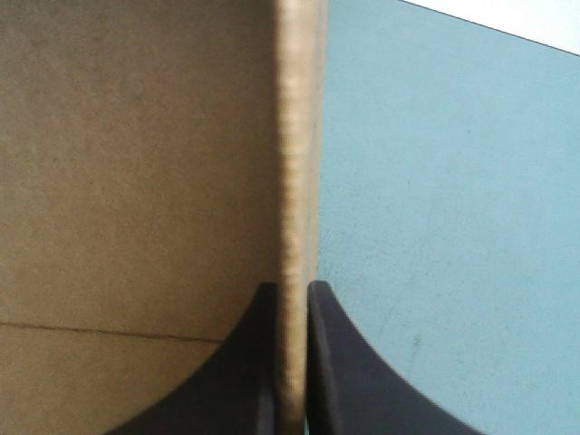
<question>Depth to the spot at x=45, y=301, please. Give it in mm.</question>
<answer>around 172 mm</answer>
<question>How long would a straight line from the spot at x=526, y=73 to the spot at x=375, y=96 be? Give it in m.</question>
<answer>around 0.171 m</answer>
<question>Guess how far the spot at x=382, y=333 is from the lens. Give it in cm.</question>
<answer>around 38.4 cm</answer>
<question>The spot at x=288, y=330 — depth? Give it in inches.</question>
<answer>around 3.5 in</answer>
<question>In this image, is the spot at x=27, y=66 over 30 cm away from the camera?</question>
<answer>no</answer>
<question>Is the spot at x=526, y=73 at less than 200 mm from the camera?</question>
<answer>no</answer>
